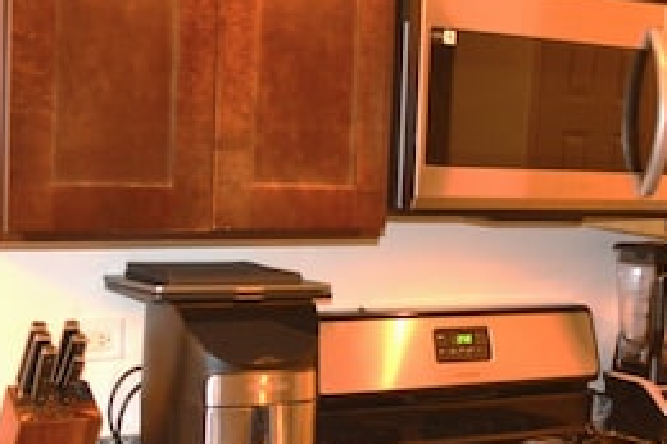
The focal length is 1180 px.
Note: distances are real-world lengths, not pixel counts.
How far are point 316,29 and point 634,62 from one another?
2.27 feet

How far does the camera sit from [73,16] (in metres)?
1.78

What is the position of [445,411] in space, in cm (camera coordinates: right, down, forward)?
(23, 40, 249)

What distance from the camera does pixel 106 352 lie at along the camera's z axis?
2.19m

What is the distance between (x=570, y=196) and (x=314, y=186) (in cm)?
55

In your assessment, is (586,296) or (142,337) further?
(586,296)

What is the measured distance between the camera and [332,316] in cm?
236

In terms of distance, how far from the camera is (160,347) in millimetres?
1972

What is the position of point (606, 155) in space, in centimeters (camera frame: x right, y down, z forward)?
(53, -13, 232)

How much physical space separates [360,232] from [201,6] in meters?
0.49

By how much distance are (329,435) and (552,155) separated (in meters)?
0.69

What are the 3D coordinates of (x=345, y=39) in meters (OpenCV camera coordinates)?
(0.02, -0.31, 2.03)

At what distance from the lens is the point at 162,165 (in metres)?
1.87

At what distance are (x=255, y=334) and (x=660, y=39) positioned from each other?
1.00m

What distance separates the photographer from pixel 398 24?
208 centimetres

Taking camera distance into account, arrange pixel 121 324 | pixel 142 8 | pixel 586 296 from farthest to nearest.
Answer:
pixel 586 296 > pixel 121 324 > pixel 142 8

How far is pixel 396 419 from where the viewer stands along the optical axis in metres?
2.42

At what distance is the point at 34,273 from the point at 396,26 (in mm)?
783

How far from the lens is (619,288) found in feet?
9.42

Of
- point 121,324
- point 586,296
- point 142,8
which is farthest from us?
point 586,296

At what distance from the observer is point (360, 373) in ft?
7.79

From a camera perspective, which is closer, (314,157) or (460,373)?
(314,157)

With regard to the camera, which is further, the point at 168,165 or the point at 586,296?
the point at 586,296
